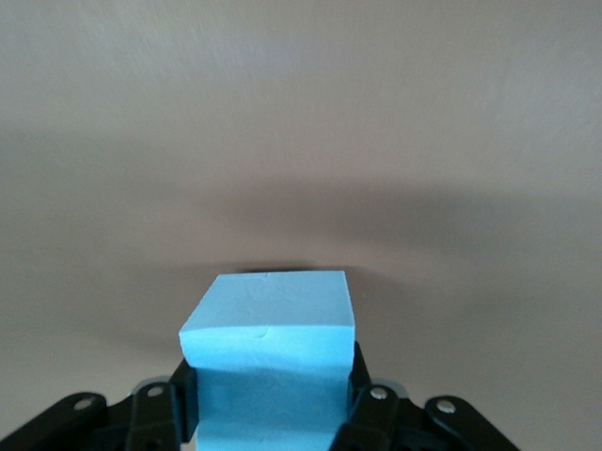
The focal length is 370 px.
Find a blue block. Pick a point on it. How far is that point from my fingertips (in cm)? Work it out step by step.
Where the fingertips would meet: at (279, 359), depth ≈ 16.4 cm
Blue block: at (268, 337), depth ≈ 12.8 cm
Ahead = object depth - fingertip depth = 12.8 - 16.4 = -3.6 cm
Right of the fingertips ≈ -0.1 cm
Down from the fingertips ≈ -2.1 cm
Distance = √(ahead² + right² + down²) = √((-3.6)² + (-0.1)² + (-2.1)²) = 4.2 cm
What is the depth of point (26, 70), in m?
0.173
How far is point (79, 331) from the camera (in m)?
0.210
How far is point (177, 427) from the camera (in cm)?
10.3
